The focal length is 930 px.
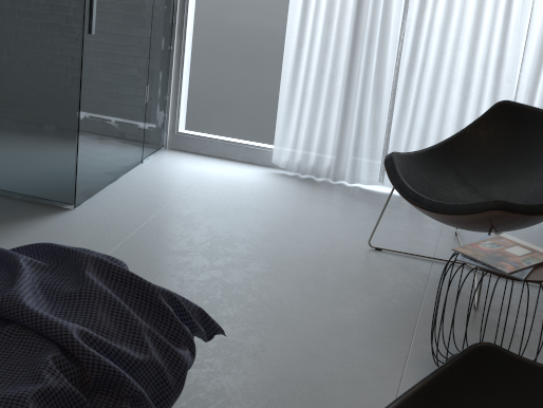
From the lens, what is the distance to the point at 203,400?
2.94 metres

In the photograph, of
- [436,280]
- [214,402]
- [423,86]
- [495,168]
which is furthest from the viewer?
[423,86]

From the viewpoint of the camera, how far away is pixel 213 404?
2.93 meters

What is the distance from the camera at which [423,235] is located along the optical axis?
15.0 ft

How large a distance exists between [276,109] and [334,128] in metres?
0.37

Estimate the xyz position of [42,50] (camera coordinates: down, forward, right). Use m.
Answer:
(-0.70, 4.16, -1.04)

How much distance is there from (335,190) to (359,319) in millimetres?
1532

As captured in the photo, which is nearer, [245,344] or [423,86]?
[245,344]

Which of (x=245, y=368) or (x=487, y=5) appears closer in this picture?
(x=245, y=368)

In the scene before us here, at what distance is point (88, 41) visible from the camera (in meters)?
4.14

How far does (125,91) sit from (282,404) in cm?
224

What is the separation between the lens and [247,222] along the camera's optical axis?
4.45 metres

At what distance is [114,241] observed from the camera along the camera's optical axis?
13.3 feet

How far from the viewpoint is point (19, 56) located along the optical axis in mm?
4197

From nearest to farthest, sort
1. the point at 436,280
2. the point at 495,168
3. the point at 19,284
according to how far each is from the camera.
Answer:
the point at 19,284, the point at 436,280, the point at 495,168

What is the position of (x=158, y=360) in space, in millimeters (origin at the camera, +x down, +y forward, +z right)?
(357, 2135, -257)

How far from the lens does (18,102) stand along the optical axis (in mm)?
4272

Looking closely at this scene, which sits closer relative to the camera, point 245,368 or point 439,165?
point 245,368

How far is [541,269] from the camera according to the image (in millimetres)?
3123

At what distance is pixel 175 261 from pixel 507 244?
4.53 feet

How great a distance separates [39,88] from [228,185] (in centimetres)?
119

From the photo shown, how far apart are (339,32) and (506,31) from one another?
33.1 inches

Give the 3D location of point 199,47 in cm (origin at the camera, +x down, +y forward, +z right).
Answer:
(-90, 529, -41)
